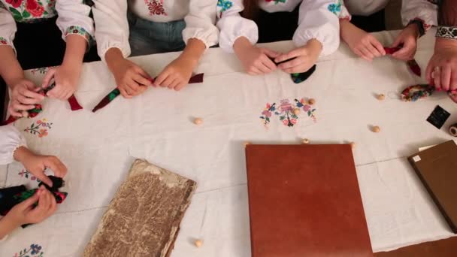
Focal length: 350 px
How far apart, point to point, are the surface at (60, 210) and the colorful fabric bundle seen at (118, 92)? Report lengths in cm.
36.0
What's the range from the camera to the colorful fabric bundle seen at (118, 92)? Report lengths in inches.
40.2
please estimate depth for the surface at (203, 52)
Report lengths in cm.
110.9
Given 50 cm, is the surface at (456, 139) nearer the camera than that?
no
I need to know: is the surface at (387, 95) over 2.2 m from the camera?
no
